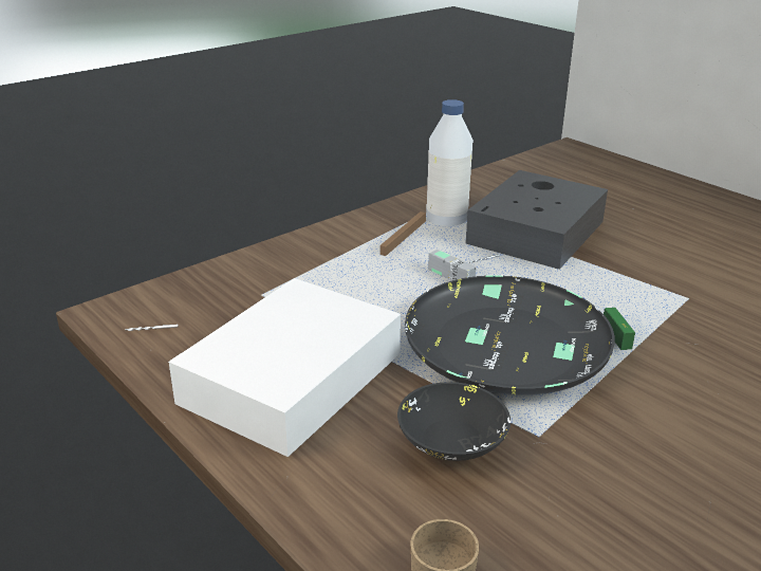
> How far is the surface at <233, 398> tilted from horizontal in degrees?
90
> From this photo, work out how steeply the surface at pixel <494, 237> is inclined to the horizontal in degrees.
90
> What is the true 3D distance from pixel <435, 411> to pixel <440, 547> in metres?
0.171
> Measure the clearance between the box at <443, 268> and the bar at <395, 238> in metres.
0.068
